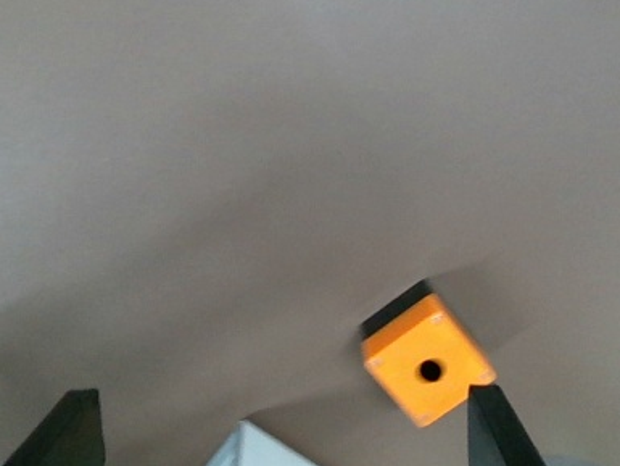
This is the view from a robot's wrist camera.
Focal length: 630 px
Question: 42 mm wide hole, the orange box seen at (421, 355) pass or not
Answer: No

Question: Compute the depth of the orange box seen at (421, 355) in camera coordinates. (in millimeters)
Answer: Depth: 488 mm.

